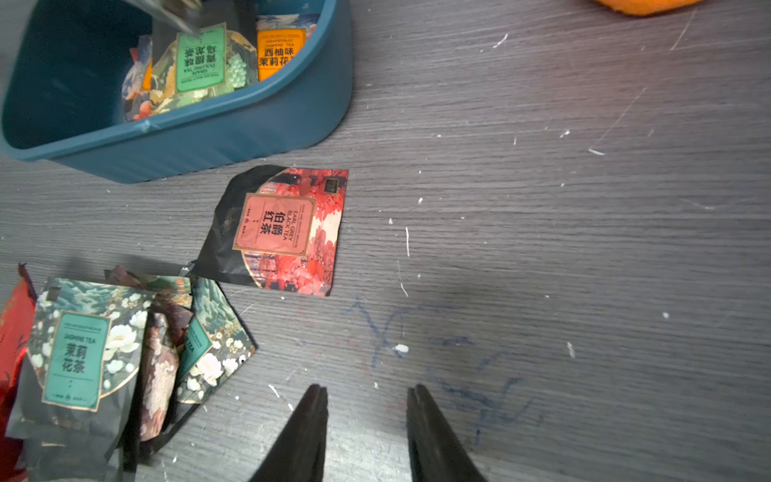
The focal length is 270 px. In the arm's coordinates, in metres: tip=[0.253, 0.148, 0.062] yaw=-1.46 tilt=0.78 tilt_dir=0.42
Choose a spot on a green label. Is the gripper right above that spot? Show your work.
Green label: at (73, 382)
Going straight down, the gripper lands at: (403, 372)
Offset right in the picture ≈ -0.183 m
Offset up in the picture ≈ -0.010 m
Picture right, in the arm's axes = (cos(yaw), sin(yaw)) = (cos(-1.46), sin(-1.46)) = (0.111, -0.994)
Picture up, in the arm's axes = (-sin(yaw), cos(yaw)) = (0.994, 0.111)
Move = offset right × picture right + offset up × picture up = -0.183 × (0.111, -0.994) + (-0.010) × (0.994, 0.111) = (-0.030, 0.181) m
New position = tip + move = (0.253, 0.148) + (-0.030, 0.181) = (0.223, 0.329) m
Length of the move = √((-0.030)² + 0.181²) = 0.183 m
Lined up (within 0.02 m)? 0.183 ≥ 0.02, so no
